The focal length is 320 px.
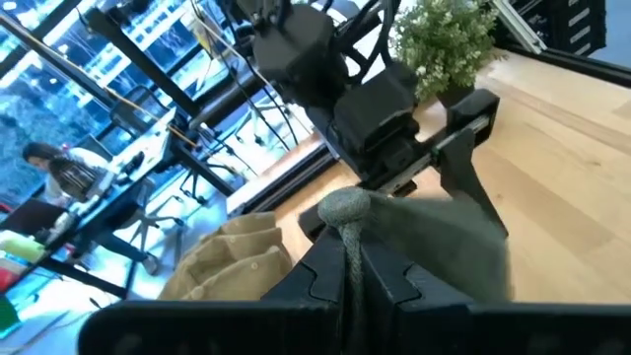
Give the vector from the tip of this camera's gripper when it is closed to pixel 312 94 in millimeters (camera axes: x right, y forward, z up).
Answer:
(-15, 154, 91)

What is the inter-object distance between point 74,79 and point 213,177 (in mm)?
1656

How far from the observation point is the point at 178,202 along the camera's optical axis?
3279mm

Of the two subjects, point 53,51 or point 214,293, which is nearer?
point 214,293

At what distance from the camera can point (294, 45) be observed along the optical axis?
24.3 cm

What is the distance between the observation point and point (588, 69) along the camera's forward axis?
0.516 metres

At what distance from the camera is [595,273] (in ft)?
1.156

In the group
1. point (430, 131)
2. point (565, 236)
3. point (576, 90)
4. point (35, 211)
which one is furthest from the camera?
point (35, 211)

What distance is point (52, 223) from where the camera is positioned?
2.107 metres

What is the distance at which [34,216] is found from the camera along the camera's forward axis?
6.843 feet

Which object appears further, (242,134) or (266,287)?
(242,134)

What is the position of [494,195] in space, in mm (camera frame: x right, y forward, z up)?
(264, 476, -22)

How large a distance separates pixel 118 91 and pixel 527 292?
3.472 metres

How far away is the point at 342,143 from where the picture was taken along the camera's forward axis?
0.268m

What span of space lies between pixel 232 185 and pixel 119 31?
1.786 m

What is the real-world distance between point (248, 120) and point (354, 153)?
3053mm

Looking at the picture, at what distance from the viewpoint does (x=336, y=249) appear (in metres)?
0.081

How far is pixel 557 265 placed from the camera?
0.376 meters

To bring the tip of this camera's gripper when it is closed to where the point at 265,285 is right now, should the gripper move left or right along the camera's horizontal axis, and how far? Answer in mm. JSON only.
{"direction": "left", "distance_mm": 77}

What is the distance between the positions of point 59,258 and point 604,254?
3155 mm

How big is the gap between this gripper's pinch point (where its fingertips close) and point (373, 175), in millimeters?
152

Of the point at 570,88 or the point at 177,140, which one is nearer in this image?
the point at 570,88

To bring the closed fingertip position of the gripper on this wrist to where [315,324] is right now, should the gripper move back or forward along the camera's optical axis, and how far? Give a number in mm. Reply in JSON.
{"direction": "back", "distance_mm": 75}

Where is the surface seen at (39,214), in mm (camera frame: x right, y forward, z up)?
(-1861, 2111, -225)

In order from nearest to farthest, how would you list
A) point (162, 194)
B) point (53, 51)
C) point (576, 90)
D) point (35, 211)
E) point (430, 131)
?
point (576, 90), point (430, 131), point (35, 211), point (53, 51), point (162, 194)

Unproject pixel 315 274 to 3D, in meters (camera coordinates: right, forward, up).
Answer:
(0.000, 0.068, -0.020)

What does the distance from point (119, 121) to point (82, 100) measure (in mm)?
373
